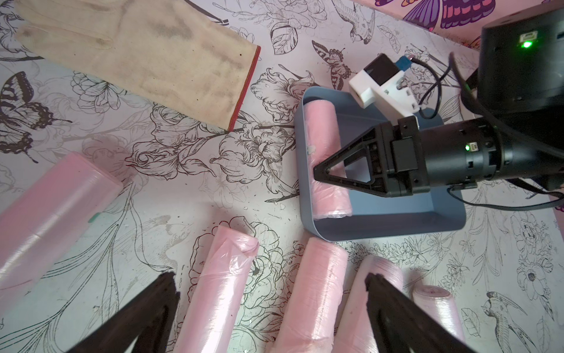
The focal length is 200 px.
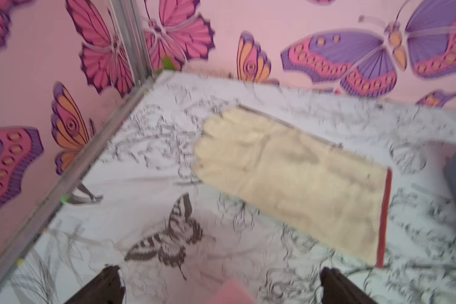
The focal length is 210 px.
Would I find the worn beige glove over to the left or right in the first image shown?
left
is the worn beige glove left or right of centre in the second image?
right
